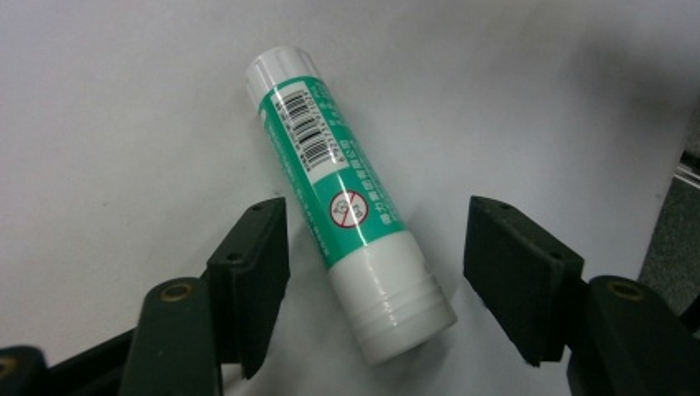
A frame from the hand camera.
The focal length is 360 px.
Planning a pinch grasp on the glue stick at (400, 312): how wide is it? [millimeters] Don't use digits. Twenty-two millimetres
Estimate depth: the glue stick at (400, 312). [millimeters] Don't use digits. Eighty-four millimetres
